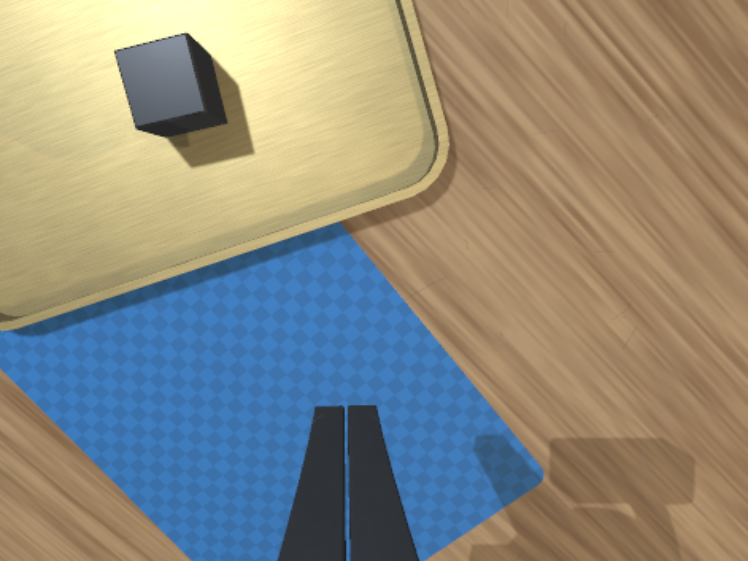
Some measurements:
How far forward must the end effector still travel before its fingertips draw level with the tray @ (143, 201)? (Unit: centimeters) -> 16.0 cm
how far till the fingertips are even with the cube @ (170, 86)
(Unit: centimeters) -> 13.4 cm
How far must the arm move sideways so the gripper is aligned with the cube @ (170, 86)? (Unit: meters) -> left: 0.079 m
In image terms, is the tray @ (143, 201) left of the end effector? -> yep
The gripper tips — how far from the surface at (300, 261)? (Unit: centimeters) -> 15.7 cm
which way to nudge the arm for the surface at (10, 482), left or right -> left
